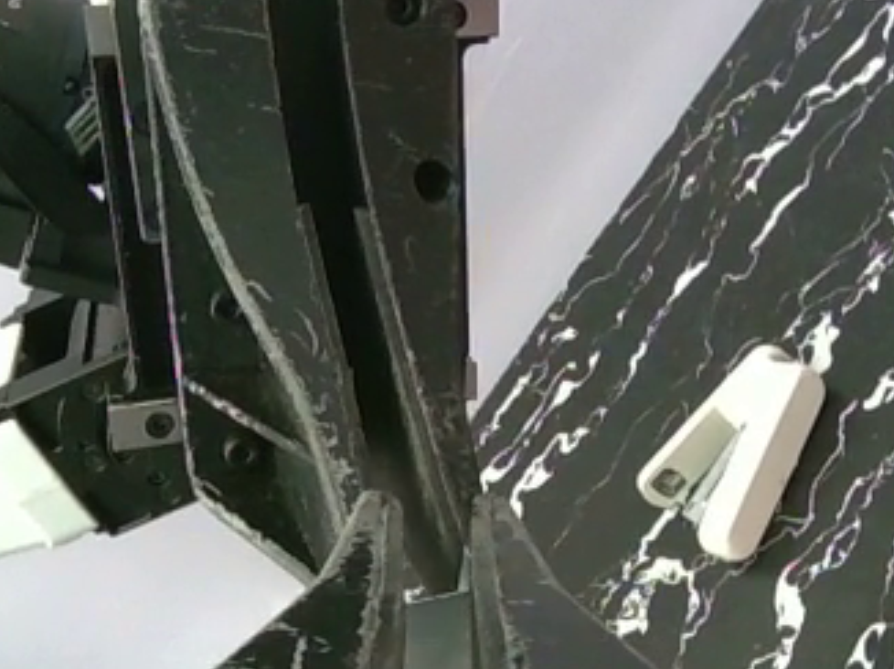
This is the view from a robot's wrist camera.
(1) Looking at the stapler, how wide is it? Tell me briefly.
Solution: The span of the stapler from edge to edge is 6.0 cm.
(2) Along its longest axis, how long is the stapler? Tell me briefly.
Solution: Judging from the image, the stapler is about 10.5 cm long.
